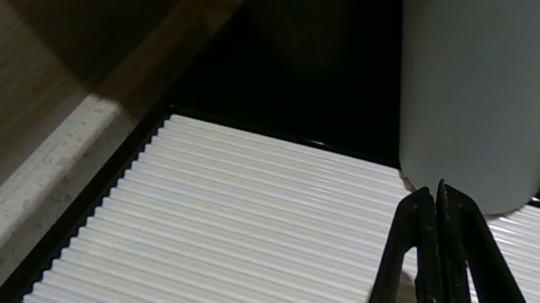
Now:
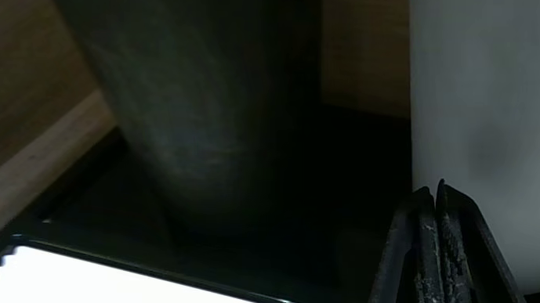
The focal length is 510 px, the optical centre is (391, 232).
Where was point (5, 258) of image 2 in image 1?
[165, 123]
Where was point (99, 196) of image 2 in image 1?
[223, 79]
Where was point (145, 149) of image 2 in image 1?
[277, 41]
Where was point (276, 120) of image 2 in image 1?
[373, 22]
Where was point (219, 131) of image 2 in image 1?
[335, 28]
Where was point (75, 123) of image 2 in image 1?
[175, 21]
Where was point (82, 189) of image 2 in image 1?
[209, 74]
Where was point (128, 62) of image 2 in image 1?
out of view
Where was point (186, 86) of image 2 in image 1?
out of view
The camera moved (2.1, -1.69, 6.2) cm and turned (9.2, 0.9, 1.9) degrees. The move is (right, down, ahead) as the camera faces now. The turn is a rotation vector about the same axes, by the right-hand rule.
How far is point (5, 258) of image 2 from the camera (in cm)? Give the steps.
Same point in image 1: (165, 123)
Lens distortion: small
Corrected for the turn = (165, 123) rotated by (-9.2, -0.9, -1.9) degrees = (158, 214)
Shift in x = 158 - 5 = 153 px
Pixels from centre = 158 - 391 = -233 px
Depth = (focal length * move right - pixels from centre * move ahead) / shift = (510 * 2.1 - (-233) * 6.2) / 153 = (1071 - (-1444.6)) / 153 = 2515.6 / 153 = 16.4 cm
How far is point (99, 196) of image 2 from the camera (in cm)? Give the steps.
Same point in image 1: (223, 79)
Lens distortion: small
Corrected for the turn = (223, 79) rotated by (-9.2, -0.9, -1.9) degrees = (216, 170)
Shift in x = 216 - 99 = 117 px
Pixels from centre = 216 - 391 = -175 px
Depth = (focal length * move right - pixels from centre * move ahead) / shift = (510 * 2.1 - (-175) * 6.2) / 117 = (1071 - (-1085)) / 117 = 2156 / 117 = 18.4 cm
